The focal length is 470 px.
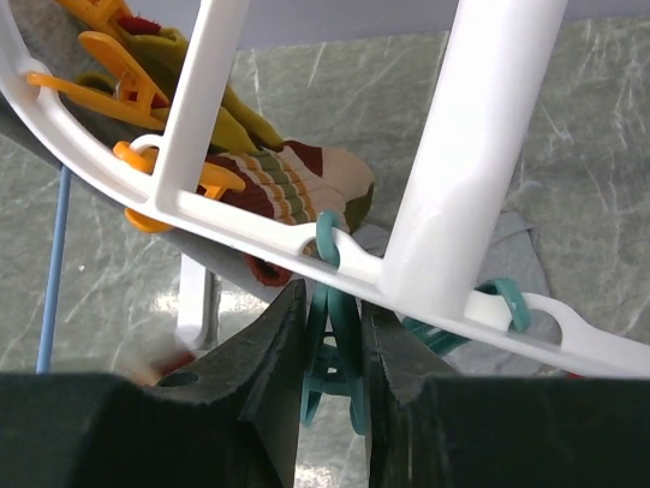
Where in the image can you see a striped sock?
[284,184]

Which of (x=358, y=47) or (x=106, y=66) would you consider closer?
(x=106, y=66)

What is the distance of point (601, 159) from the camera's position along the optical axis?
0.494 metres

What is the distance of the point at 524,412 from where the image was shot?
0.032 metres

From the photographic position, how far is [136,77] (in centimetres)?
19.5

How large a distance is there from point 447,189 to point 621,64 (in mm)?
530

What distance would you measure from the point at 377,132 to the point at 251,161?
33.6cm

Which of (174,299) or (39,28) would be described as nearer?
(39,28)

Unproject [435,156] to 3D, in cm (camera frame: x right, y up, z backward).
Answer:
(2.8, 2.2, -11.8)

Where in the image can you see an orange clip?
(149,222)

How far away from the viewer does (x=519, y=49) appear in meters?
0.108

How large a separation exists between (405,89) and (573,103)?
19.0 cm

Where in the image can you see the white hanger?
(257, 227)

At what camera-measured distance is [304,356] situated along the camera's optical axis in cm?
8.8

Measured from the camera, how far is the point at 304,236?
4.93 inches

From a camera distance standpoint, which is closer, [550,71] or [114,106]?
[114,106]

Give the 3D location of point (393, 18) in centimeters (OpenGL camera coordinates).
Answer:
(8.0, 26.3, -54.0)

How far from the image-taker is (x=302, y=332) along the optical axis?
3.99 inches

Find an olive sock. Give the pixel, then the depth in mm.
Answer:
[236,131], 232 mm

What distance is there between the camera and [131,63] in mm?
190

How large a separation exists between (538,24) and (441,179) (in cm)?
4.3

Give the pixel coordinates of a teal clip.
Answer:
(345, 333)
